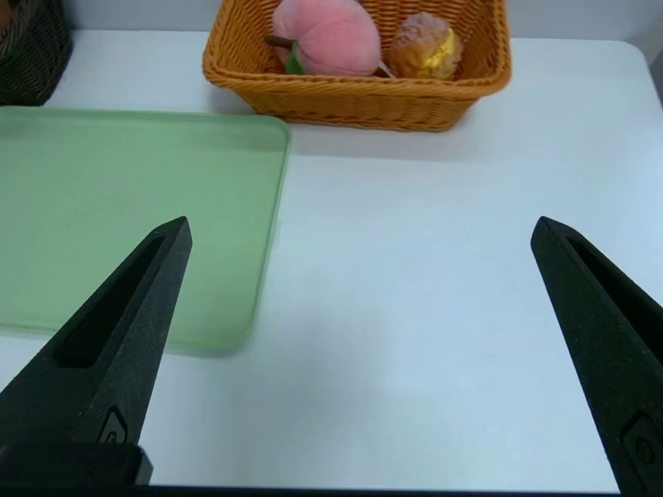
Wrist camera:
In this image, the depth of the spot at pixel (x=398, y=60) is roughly 50 cm.
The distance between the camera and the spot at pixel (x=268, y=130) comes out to 50 cm.
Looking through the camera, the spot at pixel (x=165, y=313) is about 10 cm away.
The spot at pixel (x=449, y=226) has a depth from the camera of 44 cm.
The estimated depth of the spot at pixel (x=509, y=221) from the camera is 44 cm.
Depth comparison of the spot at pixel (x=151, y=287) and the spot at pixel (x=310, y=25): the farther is the spot at pixel (x=310, y=25).
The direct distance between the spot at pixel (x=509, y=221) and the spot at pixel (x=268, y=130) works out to 27 cm.
